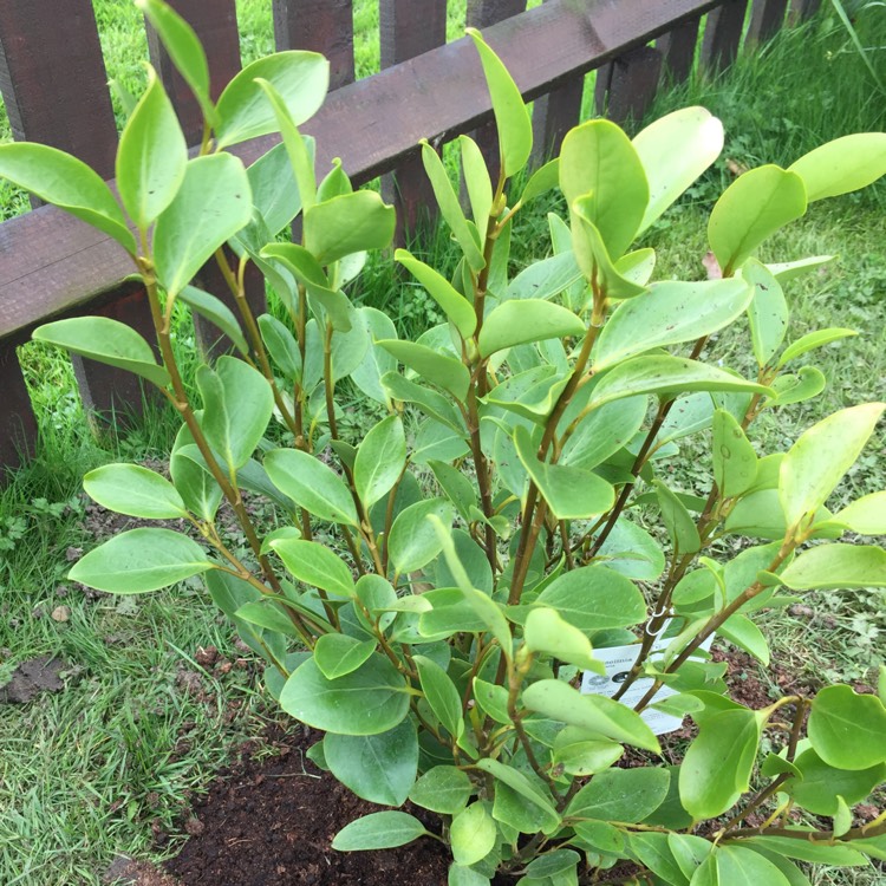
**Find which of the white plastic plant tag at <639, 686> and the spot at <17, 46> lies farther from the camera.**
the spot at <17, 46>

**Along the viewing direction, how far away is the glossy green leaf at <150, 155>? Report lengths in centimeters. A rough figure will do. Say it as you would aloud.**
seventy-three centimetres

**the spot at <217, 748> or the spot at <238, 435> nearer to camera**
the spot at <238, 435>

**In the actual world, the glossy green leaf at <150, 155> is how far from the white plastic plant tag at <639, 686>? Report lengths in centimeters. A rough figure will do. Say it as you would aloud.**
sixty centimetres

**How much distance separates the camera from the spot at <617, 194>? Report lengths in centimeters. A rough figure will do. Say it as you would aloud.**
seventy-two centimetres

